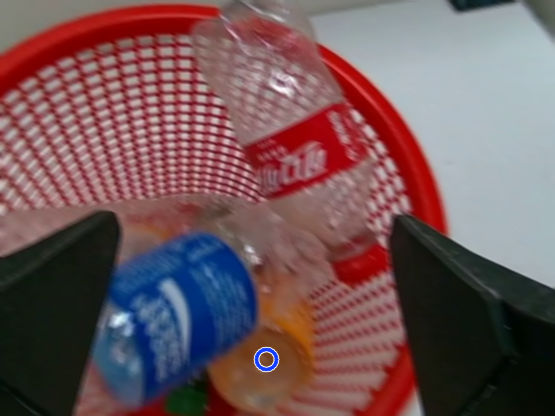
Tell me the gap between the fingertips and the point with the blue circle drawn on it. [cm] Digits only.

18.1

